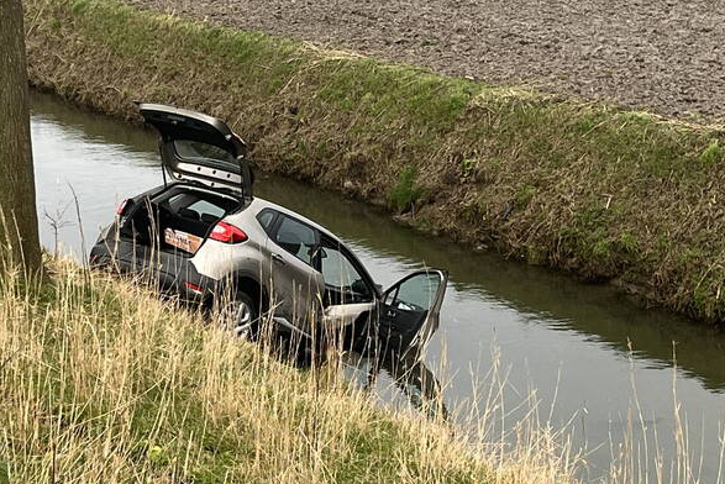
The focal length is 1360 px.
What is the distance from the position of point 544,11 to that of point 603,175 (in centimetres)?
942

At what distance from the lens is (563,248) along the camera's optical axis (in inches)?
726

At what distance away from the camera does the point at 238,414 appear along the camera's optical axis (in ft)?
30.8

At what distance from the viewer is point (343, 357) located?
14002mm

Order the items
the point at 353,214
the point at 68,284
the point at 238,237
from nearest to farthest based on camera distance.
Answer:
the point at 68,284, the point at 238,237, the point at 353,214

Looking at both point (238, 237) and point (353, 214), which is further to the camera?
point (353, 214)

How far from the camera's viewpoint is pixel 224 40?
2543cm

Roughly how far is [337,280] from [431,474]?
233 inches

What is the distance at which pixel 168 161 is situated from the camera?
44.7ft

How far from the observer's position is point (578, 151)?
1947cm

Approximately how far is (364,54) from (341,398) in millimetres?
14738

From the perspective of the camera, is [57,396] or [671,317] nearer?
[57,396]

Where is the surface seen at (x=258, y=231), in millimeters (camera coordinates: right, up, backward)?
(-1019, 103, -13380)

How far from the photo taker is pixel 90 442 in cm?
784

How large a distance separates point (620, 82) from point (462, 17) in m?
6.06

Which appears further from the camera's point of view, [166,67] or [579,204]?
[166,67]

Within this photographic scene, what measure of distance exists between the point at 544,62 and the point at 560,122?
3.40m

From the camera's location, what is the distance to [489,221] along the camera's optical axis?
63.1ft

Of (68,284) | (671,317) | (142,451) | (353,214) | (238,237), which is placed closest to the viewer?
(142,451)

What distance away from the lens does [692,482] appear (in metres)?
12.7

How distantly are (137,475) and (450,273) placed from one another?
35.9ft

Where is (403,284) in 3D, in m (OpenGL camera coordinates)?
(0.45, -0.48, -15.41)

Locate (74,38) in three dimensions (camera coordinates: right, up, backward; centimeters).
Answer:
(-590, 417, -2761)
